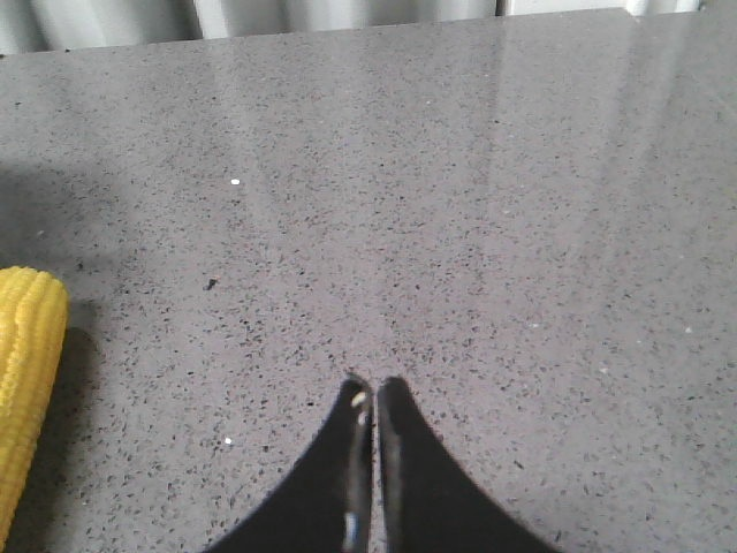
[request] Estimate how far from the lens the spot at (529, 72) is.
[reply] 47.2 cm
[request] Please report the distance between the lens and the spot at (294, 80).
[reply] 47.9 cm
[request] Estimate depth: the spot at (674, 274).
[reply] 29.3 cm
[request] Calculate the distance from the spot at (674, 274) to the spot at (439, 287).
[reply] 12.1 cm
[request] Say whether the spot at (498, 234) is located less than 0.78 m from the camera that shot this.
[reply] yes
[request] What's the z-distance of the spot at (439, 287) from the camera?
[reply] 29.3 cm
